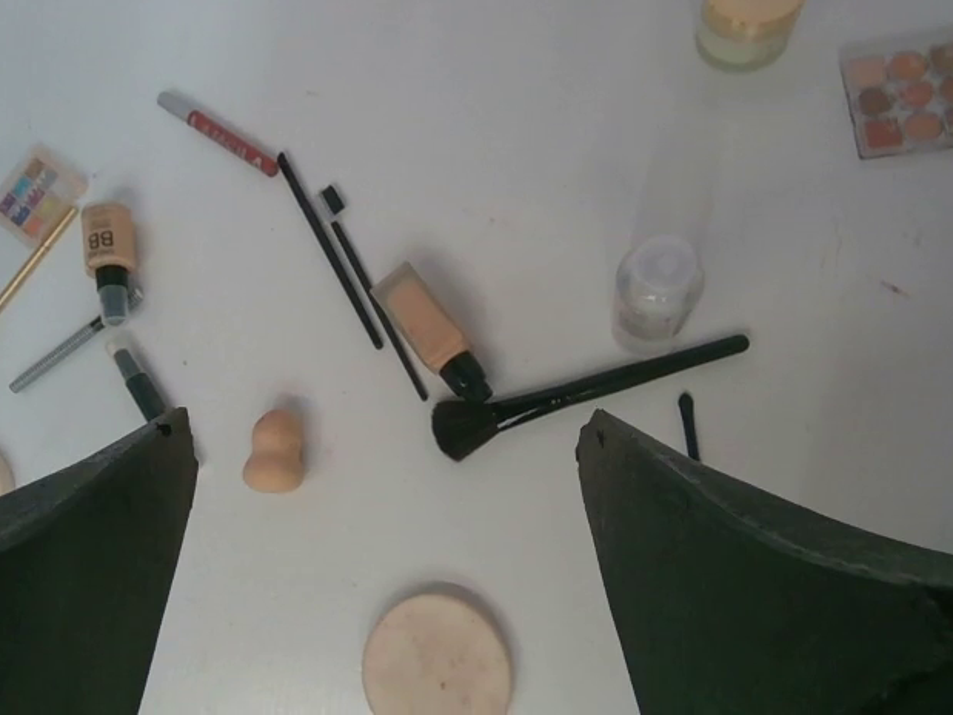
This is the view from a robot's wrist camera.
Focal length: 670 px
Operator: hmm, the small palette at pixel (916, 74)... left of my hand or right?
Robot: right
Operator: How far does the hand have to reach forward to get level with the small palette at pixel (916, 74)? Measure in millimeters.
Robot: 285 mm
